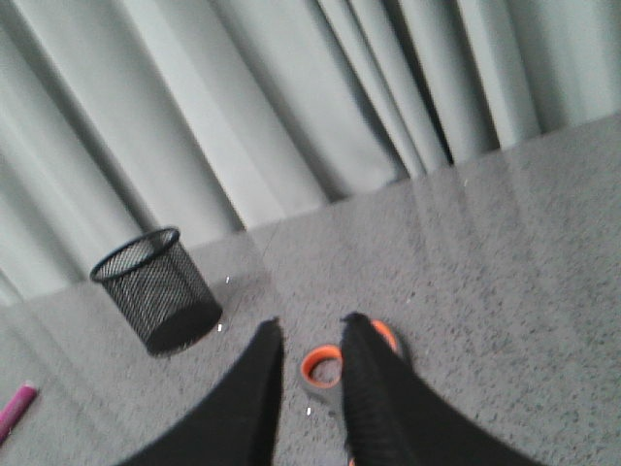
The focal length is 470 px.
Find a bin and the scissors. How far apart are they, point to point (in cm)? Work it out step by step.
Bin: at (155, 290), depth: about 44.2 cm
Scissors: at (321, 393), depth: about 30.8 cm
Difference in the image plane: about 15.9 cm
Depth difference = 44.2 - 30.8 = 13.4 cm
Total distance = sqrt(difference in the image plane^2 + depth difference^2) = sqrt(15.9^2 + 13.4^2) = 20.8 cm
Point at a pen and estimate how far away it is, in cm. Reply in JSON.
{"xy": [15, 407], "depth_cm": 46.1}
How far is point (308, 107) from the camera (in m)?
0.630
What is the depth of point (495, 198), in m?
0.462
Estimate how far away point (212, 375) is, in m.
0.394
